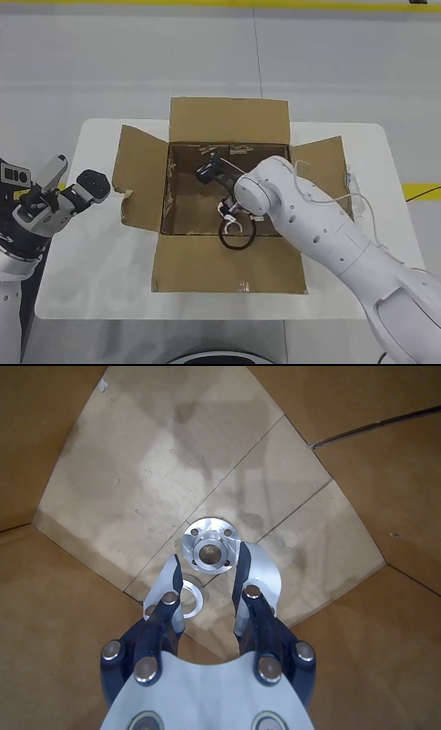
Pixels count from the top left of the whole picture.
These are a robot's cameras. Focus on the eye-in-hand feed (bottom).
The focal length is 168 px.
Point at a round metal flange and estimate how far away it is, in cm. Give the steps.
Position in the image: (210, 549)
Opposite edges: (206, 573), (215, 517)
Size in pixels = √((215 - 206)² + (573 - 517)²) = 57 px
Physical size ≈ 5.7 cm
Depth = focal length · physical size / size in pixels = 168 · 5.7 / 57 = 16.8 cm
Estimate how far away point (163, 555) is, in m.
0.170
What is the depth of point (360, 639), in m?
0.139
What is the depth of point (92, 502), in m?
0.149
